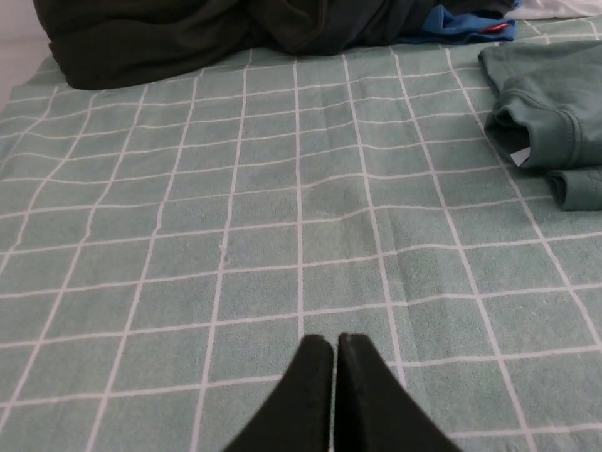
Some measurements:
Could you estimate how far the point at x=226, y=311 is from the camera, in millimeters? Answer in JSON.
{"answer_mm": 313}
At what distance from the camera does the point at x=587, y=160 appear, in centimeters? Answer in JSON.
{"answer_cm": 33.0}
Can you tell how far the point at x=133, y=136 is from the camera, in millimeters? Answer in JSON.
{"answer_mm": 483}
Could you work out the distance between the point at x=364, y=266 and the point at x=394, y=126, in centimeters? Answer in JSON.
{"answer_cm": 16.1}
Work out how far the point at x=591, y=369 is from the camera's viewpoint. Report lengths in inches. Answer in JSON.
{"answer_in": 9.9}
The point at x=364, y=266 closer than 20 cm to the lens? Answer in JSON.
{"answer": false}
